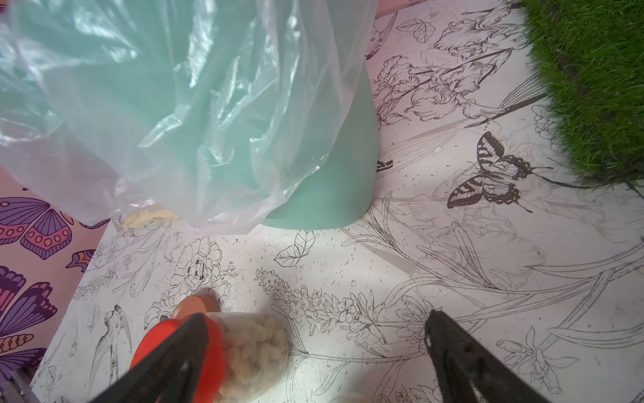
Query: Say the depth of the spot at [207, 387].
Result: about 0.156 metres
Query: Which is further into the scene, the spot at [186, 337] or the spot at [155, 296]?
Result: the spot at [155, 296]
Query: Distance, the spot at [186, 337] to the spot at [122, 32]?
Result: about 0.093 metres
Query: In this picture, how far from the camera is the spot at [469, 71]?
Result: about 0.284 metres
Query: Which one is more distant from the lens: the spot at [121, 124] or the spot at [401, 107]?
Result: the spot at [401, 107]
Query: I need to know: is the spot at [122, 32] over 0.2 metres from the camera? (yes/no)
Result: no
